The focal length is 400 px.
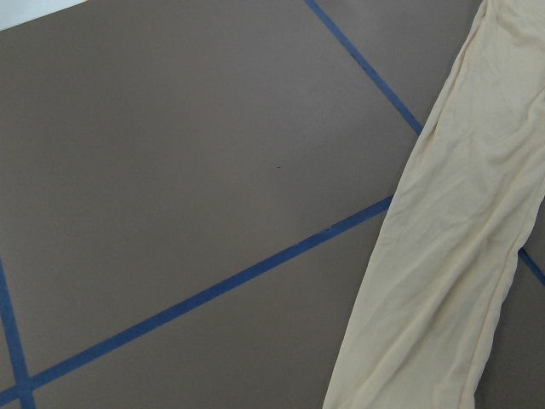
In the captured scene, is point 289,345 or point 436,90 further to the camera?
point 436,90

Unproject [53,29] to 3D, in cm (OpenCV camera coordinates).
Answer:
(-25.7, -20.7, 46.1)

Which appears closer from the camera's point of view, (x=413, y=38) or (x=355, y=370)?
(x=355, y=370)

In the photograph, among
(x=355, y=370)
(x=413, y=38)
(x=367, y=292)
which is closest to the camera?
(x=355, y=370)

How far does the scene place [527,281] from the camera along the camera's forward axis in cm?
32.7

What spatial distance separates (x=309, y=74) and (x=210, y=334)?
282 mm

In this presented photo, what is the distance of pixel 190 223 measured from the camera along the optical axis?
0.35m

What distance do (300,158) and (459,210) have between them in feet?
0.50

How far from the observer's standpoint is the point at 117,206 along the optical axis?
1.187 feet

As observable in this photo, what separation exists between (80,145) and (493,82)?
0.43 m

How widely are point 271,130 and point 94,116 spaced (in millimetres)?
182

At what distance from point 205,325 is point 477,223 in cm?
24.9

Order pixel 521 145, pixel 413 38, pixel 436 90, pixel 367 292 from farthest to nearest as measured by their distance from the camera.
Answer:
pixel 413 38
pixel 436 90
pixel 521 145
pixel 367 292

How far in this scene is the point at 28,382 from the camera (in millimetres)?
299

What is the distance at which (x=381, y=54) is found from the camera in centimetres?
43.7

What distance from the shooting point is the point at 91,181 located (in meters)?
0.37

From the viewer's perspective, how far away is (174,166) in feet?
1.24

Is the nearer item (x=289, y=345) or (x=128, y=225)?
(x=289, y=345)

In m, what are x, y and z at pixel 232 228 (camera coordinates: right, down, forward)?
(-0.035, 0.019, 0.351)

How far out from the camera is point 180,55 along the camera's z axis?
0.44 m

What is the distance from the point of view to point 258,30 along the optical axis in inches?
17.92

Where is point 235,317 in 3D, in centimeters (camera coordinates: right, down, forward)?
(-3.0, 8.9, 31.8)

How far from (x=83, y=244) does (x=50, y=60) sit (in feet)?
0.76
